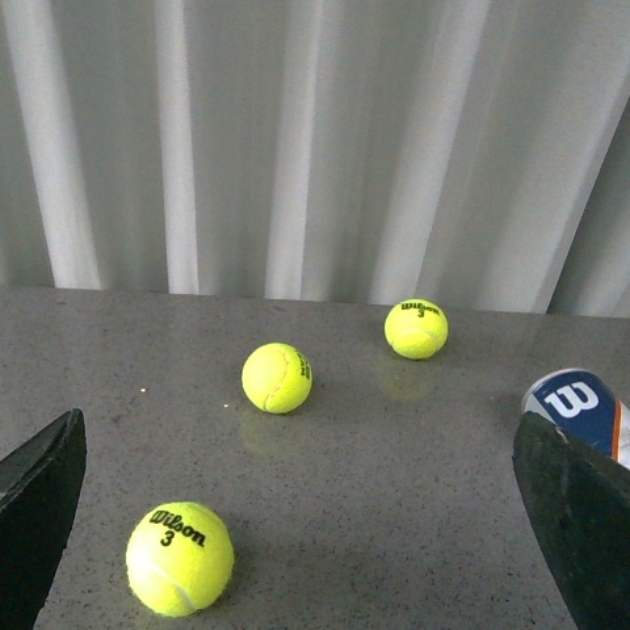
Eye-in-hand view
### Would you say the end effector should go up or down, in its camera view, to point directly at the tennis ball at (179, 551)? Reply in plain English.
Shift down, then it points at the tennis ball at (179, 551).

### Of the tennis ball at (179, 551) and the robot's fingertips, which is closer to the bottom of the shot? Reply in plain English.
The tennis ball at (179, 551) is nearer the bottom of the shot than the robot's fingertips.

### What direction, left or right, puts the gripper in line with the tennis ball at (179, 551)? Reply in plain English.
I'm going with left.

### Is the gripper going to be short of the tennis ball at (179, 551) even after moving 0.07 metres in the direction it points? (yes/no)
yes

